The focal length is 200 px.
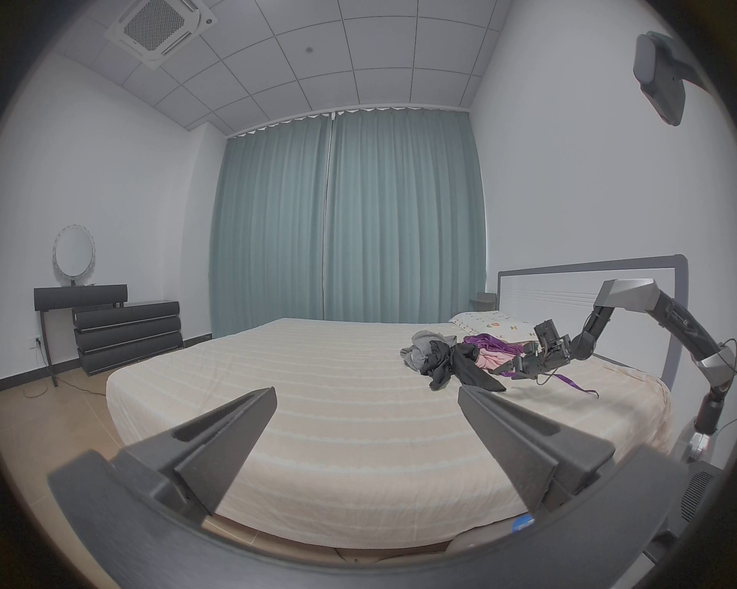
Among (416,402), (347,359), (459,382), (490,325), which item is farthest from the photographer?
(490,325)

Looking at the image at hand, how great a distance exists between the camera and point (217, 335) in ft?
7.33

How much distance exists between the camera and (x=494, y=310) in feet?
5.38

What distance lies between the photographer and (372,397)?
54.5cm

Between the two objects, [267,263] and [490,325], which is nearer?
[490,325]

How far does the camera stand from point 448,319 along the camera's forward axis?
6.421 ft

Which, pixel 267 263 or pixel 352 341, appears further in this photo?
pixel 267 263

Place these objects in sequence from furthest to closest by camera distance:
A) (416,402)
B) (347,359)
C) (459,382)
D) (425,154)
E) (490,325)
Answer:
(425,154)
(490,325)
(347,359)
(459,382)
(416,402)

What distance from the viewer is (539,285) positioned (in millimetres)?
1040

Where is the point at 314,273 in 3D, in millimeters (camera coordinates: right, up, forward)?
(-561, 226, 2053)

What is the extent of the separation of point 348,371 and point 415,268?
145.8 cm

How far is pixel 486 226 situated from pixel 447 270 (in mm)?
632

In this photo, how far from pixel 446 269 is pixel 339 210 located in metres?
1.27

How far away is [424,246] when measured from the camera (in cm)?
192.9

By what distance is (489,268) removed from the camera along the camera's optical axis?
1791 mm

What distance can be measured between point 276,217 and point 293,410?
2.17m

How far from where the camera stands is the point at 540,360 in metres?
0.38

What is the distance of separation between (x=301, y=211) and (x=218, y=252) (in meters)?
1.25

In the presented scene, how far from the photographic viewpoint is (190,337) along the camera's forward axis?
1.91 metres

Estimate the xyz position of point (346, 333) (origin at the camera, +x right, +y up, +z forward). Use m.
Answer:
(-0.144, -0.256, 1.293)

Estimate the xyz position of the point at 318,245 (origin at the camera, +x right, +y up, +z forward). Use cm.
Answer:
(-52.5, 51.8, 203.3)

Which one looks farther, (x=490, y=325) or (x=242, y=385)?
(x=490, y=325)

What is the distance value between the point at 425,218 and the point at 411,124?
3.989 feet
